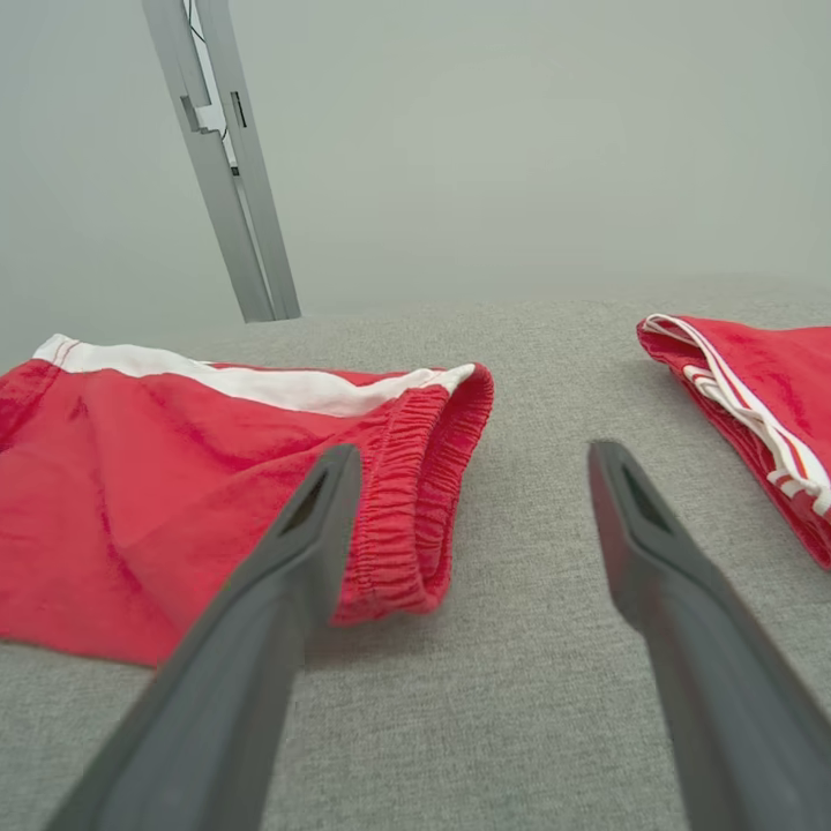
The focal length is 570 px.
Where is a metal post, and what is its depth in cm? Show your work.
Position in the image: (221, 161)
Endpoints: (193, 165), (260, 147)
Size in pixels = sqrt((260 - 193)^2 + (165 - 147)^2) = 69 px
Real size ≈ 7.9 cm
Depth = focal length * real size / size in pixels = 570 * 7.9 / 69 = 65.3 cm
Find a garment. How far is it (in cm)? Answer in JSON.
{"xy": [154, 484], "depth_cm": 22.9}
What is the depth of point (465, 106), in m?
0.627
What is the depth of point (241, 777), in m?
0.062
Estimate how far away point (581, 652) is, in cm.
19.4
